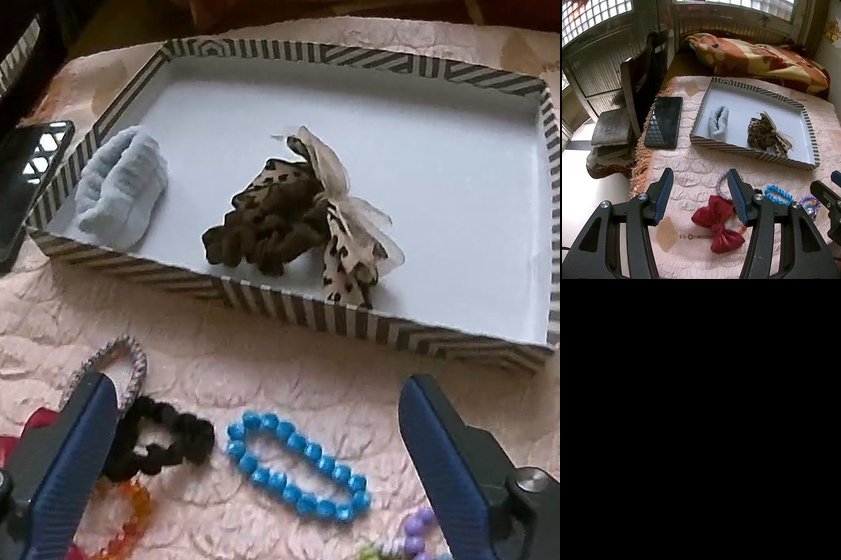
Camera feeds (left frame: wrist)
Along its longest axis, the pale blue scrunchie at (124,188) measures 80 millimetres.
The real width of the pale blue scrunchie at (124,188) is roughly 55 millimetres.
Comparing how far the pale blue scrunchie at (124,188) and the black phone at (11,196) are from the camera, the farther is the black phone.
